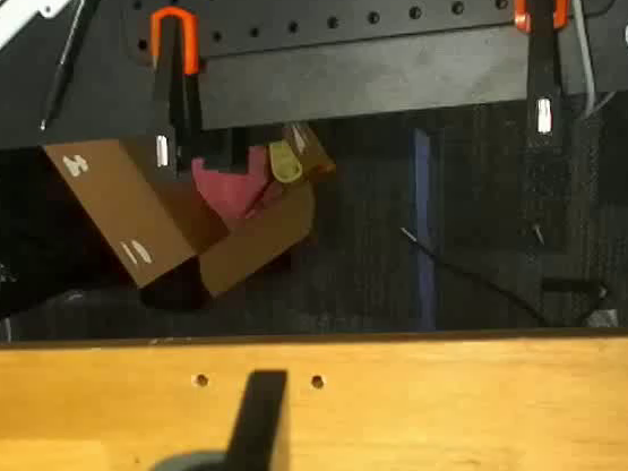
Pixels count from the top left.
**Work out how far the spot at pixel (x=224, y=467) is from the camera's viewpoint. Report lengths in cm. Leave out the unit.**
11.9

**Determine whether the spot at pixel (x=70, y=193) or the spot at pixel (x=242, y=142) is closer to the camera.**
spot at pixel (x=242, y=142)

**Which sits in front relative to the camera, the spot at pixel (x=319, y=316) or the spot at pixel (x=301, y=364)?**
spot at pixel (x=301, y=364)

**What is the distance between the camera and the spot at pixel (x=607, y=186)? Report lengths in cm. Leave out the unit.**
137.3

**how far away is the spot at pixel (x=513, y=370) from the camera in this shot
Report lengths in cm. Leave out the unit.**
49.5

